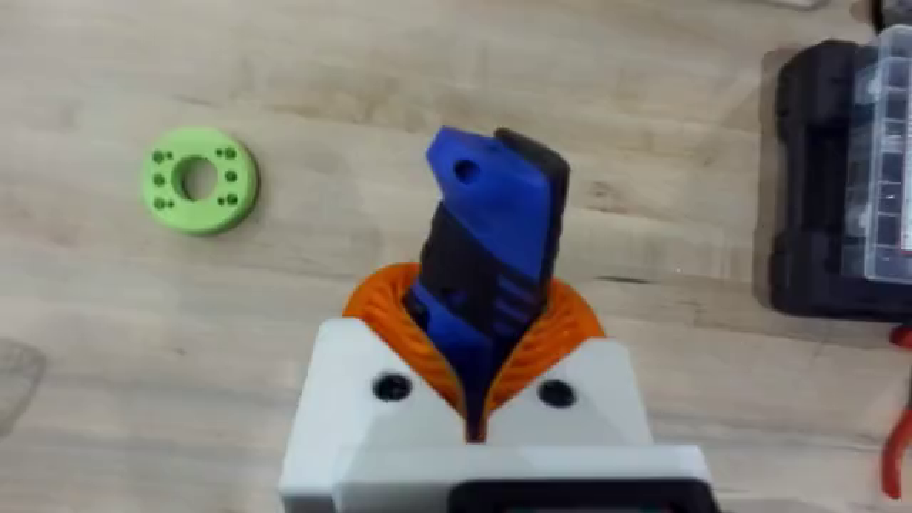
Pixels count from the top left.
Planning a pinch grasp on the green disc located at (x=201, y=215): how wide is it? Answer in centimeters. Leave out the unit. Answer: 9.0
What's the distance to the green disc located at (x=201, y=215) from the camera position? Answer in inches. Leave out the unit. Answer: 16.8
